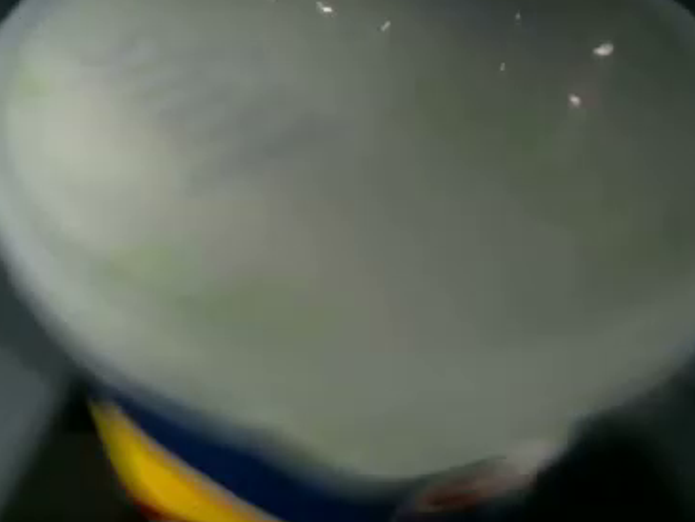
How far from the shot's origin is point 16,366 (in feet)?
0.844

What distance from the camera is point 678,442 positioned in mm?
273

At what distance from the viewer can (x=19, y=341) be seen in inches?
10.43

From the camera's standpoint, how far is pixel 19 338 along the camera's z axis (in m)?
0.265

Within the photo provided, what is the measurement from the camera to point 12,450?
0.236 m
